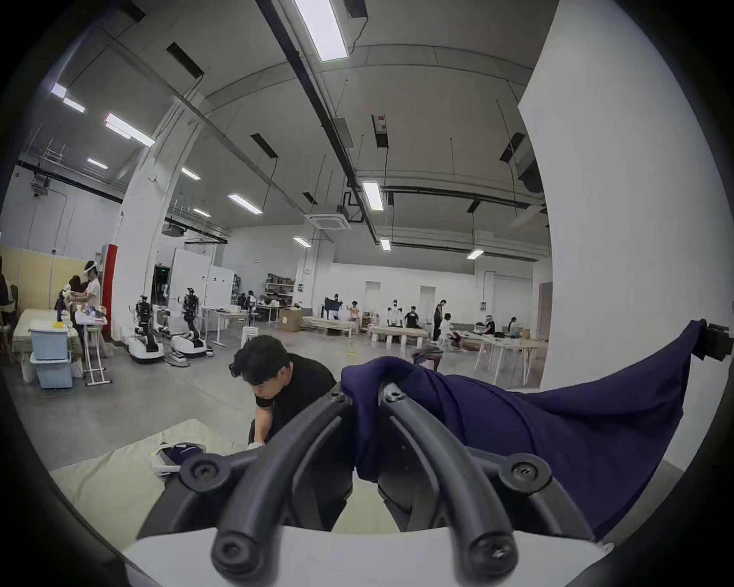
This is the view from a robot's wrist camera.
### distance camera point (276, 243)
865.7 centimeters.

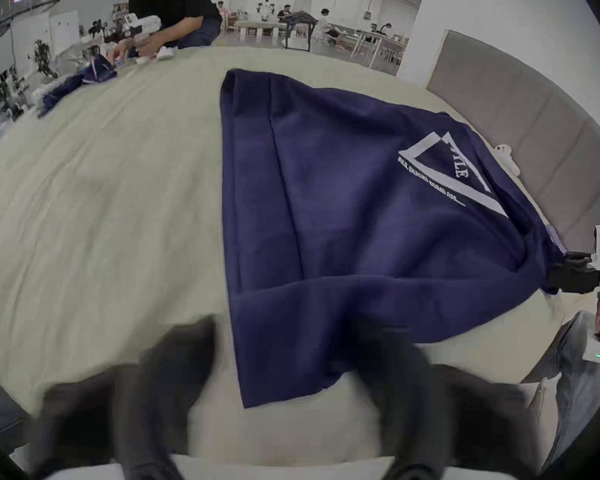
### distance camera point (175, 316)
12.7 centimeters.

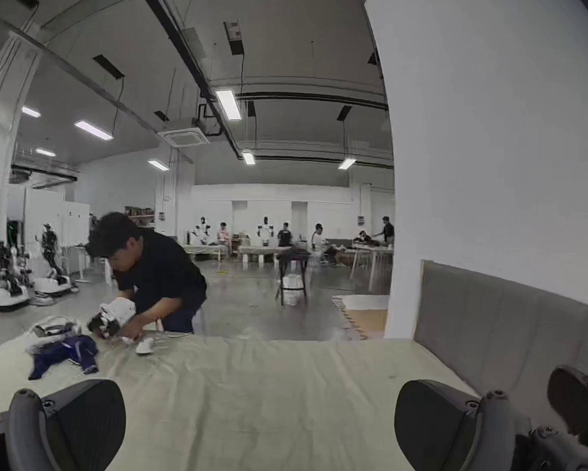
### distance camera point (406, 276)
134.5 centimeters.

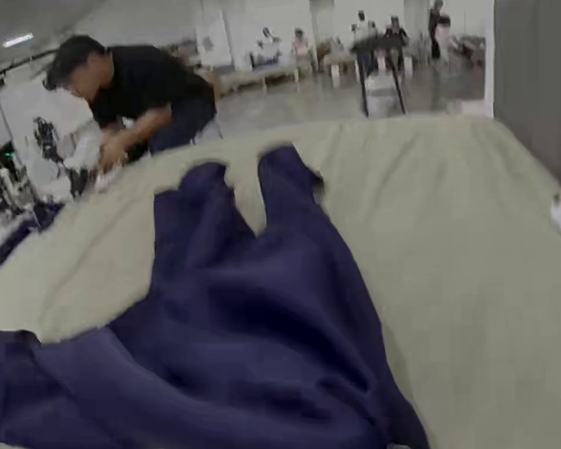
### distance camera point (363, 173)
55.4 centimeters.

